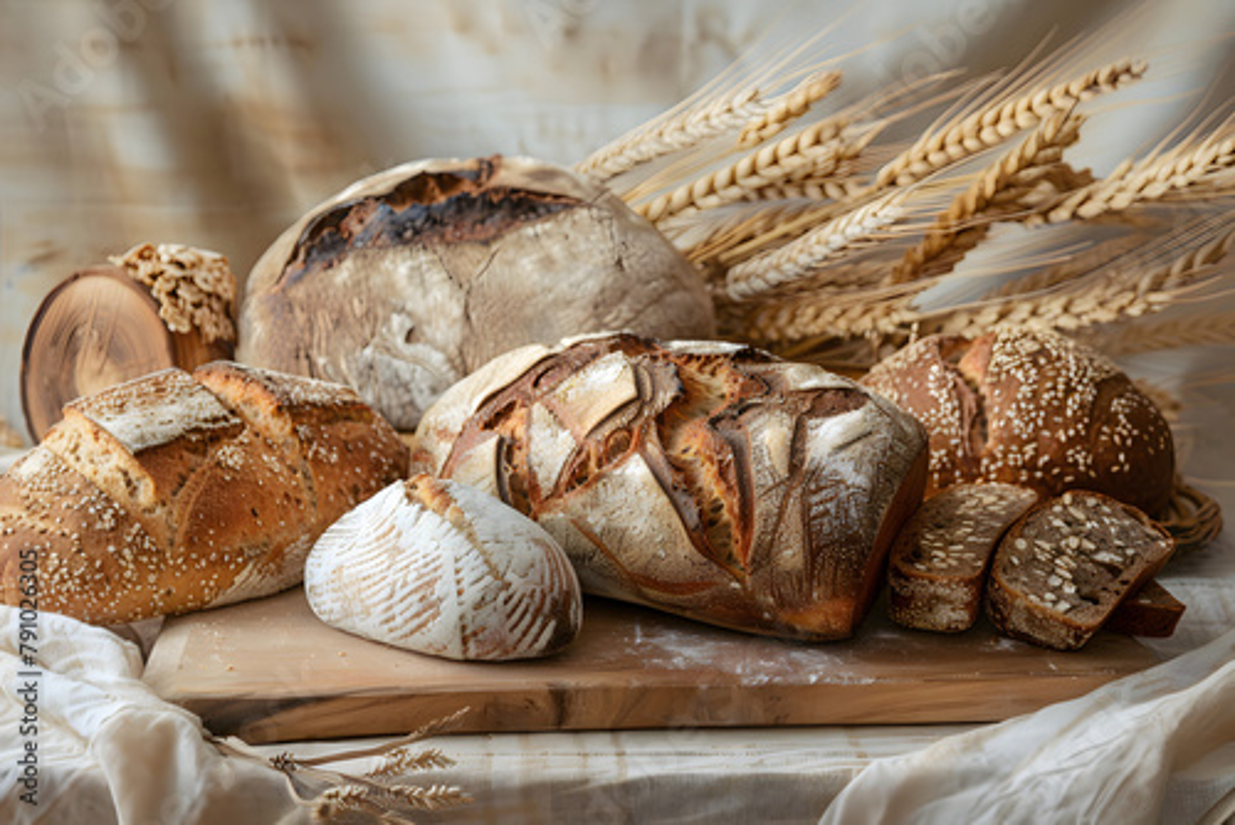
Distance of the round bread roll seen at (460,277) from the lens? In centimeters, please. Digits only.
100.1
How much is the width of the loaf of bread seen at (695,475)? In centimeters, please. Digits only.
11.6
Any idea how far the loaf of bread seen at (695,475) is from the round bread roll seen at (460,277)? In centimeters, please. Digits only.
27.9
